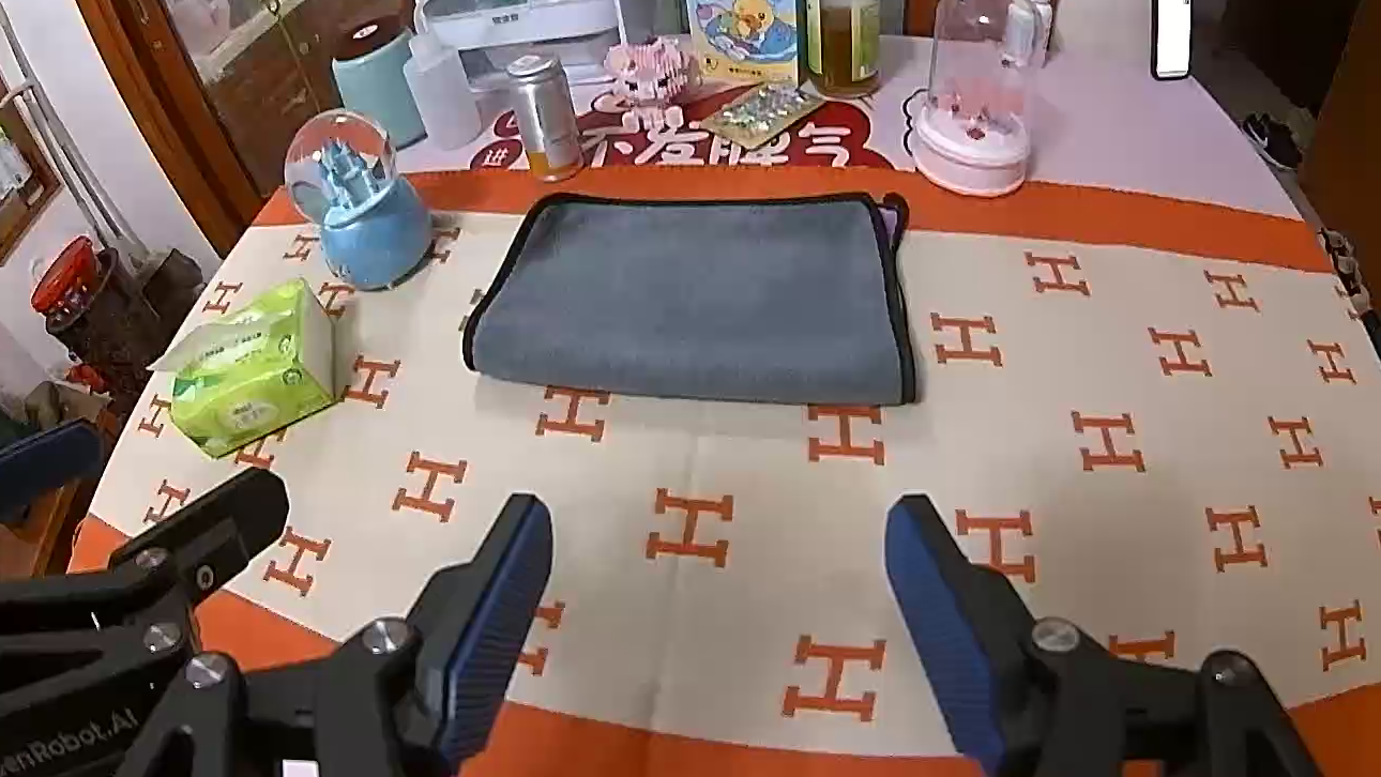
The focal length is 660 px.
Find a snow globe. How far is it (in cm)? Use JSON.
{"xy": [363, 209], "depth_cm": 46.4}
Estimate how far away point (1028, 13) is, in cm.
41.7
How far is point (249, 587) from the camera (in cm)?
34.0
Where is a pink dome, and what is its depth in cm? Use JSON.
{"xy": [973, 91], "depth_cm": 47.2}
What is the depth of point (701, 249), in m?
0.486
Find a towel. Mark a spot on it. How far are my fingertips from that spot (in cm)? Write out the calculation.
Where the fingertips would meet: at (723, 514), depth ~ 12.9 cm
Towel: at (695, 300), depth ~ 45.1 cm
Ahead = object depth - fingertip depth = 45.1 - 12.9 = 32.2 cm
Right of the fingertips ~ -1.6 cm
Down from the fingertips ~ -5.9 cm
Straight-line distance = sqrt(ahead**2 + right**2 + down**2) = sqrt(32.2**2 + (-1.6)**2 + (-5.9)**2) = 32.8 cm
